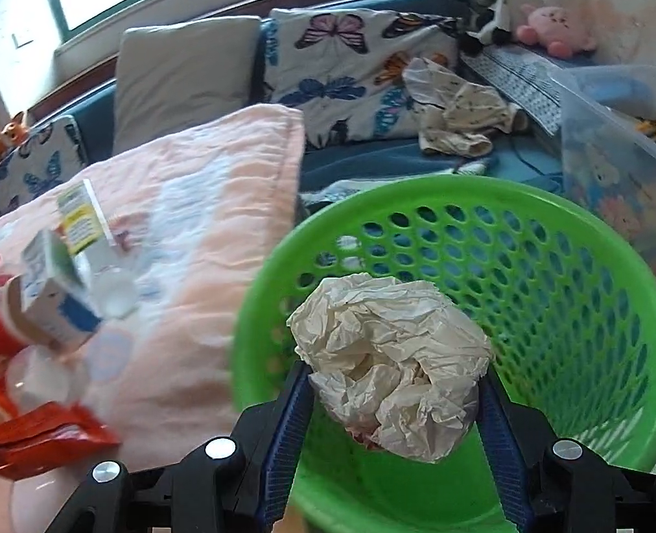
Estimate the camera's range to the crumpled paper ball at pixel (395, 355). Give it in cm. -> 10.4
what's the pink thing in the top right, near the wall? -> a pink stuffed toy
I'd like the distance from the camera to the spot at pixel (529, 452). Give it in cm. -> 7.2
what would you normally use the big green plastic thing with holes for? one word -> laundry
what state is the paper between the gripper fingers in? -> crumpled into a ball
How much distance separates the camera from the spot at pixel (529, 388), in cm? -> 35.7
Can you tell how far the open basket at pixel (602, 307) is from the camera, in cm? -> 24.2
